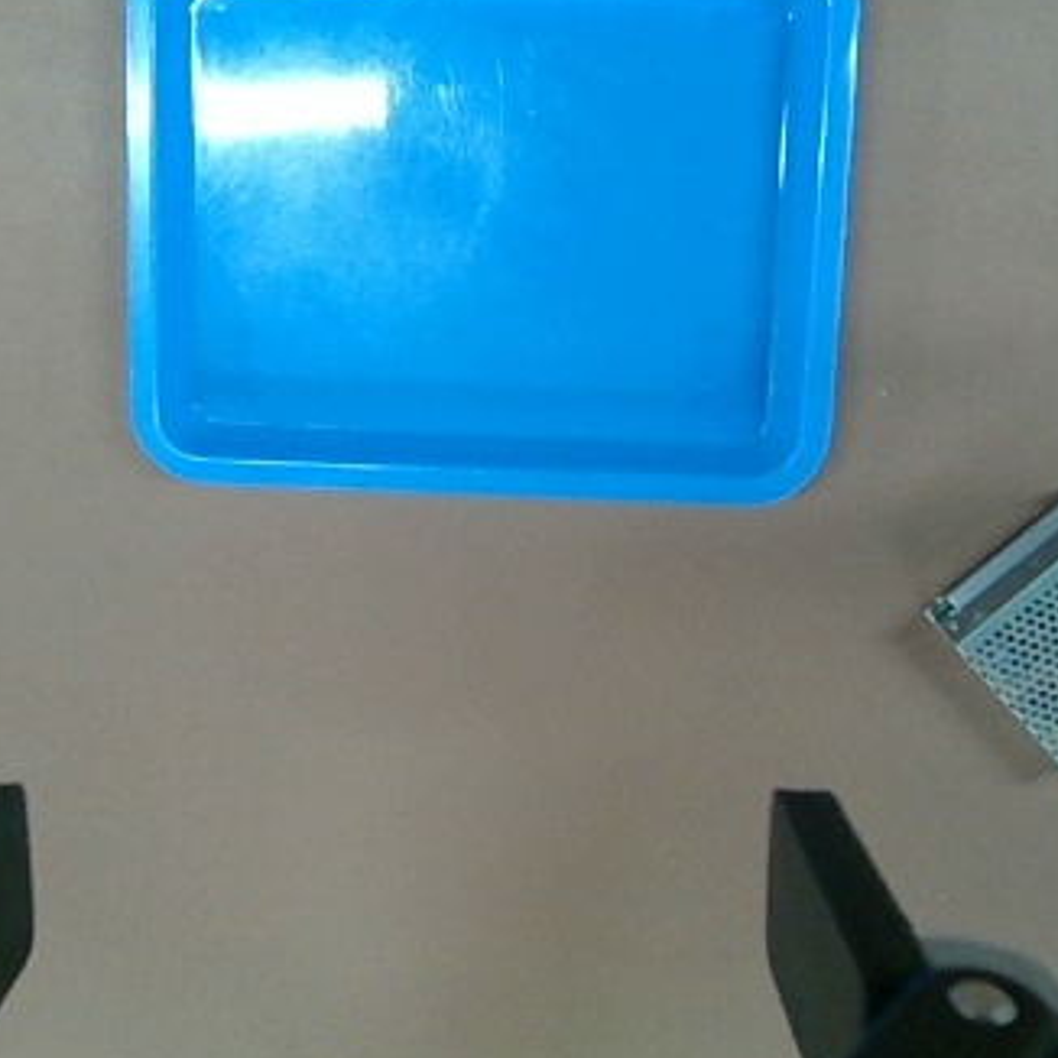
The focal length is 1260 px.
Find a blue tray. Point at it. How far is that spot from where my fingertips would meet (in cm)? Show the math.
Where the fingertips would meet: pixel (398, 859), depth ≈ 16.4 cm
Blue tray: pixel (491, 189), depth ≈ 60.7 cm
Forward = object depth - fingertip depth = 60.7 - 16.4 = 44.3 cm
Right of the fingertips ≈ 1.7 cm
Down from the fingertips ≈ -15.6 cm
Distance = √(forward² + right² + down²) = √(44.3² + 1.7² + (-15.6)²) = 47.0 cm
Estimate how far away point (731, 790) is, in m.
0.649
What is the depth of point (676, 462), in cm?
60.9
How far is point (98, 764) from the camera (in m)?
0.659
